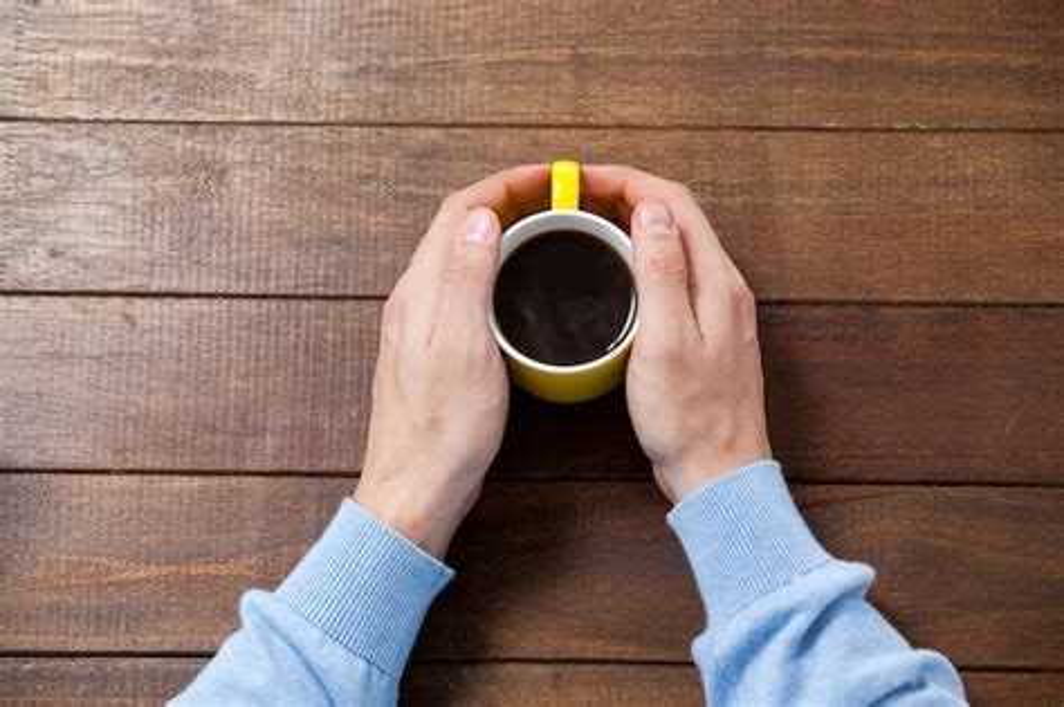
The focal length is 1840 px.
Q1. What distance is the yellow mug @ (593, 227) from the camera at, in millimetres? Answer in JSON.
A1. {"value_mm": 1044}

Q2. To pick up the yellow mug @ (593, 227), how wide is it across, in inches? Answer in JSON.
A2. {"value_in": 3}

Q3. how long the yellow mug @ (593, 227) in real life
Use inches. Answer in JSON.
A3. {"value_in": 5}

